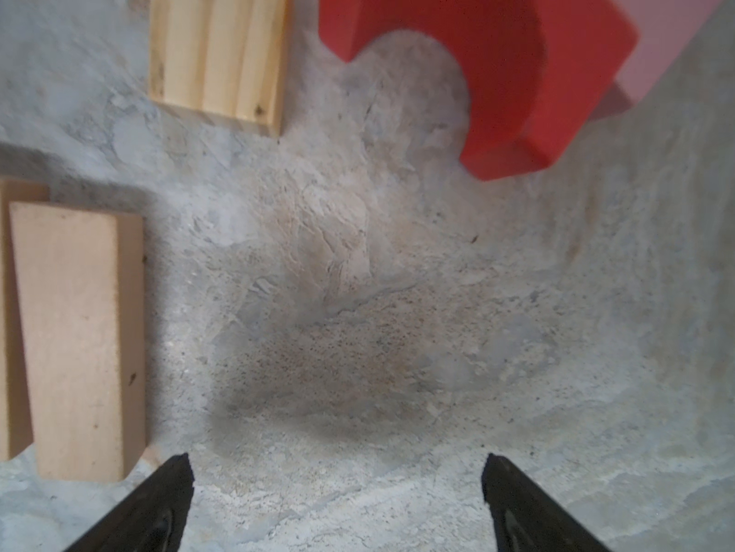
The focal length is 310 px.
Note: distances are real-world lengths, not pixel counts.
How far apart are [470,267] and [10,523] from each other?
184 millimetres

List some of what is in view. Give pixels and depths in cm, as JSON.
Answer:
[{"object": "pink brick", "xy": [674, 38], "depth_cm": 8.9}]

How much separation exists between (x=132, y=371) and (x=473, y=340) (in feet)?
0.37

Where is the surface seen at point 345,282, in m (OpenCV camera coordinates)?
(-0.008, 0.002, 0.100)

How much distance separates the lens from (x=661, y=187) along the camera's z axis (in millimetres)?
114

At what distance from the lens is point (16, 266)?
0.227 ft

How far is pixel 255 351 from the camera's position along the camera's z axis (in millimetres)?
98

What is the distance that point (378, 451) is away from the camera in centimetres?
11.4

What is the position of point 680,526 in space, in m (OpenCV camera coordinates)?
(0.141, 0.106, 0.148)

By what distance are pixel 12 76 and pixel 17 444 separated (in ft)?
0.32

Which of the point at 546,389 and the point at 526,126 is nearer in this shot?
the point at 526,126

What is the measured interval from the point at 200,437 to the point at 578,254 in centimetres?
14.3

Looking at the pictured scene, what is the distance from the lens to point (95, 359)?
0.250ft

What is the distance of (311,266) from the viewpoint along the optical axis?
0.10 metres

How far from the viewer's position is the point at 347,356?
105mm

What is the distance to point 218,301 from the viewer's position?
0.09 m

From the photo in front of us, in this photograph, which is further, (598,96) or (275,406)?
(275,406)
